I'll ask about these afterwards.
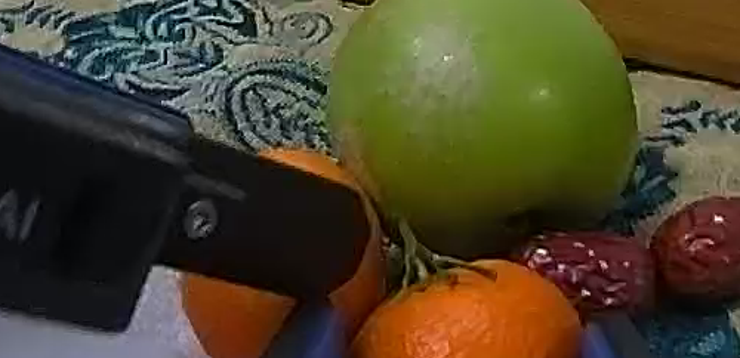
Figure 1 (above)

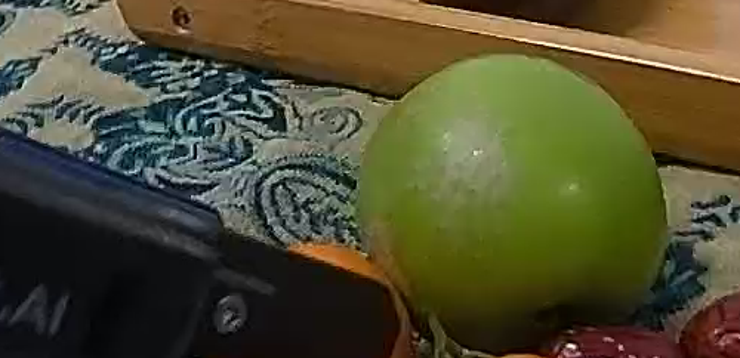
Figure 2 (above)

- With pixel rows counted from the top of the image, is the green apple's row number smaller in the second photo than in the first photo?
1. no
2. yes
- 1
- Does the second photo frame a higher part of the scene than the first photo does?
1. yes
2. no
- 1
